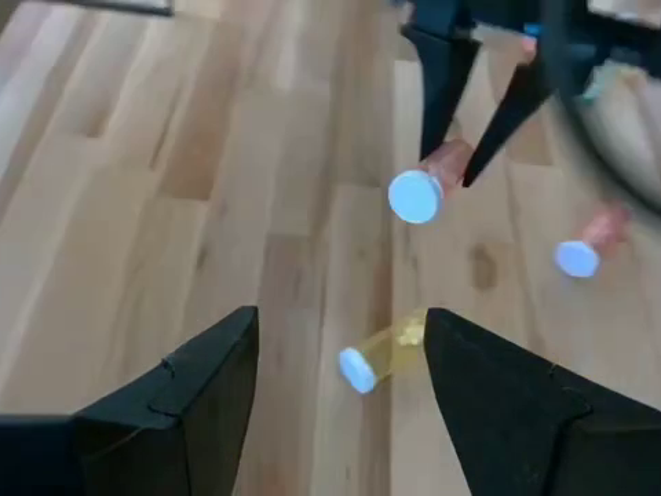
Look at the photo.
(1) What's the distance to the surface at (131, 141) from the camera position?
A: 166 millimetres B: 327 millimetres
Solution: B
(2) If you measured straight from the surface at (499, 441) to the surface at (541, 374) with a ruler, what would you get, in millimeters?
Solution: 14 millimetres
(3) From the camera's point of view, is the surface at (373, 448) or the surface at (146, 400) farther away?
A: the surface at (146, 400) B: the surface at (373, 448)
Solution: B
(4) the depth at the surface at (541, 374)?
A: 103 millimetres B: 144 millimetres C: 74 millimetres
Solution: C
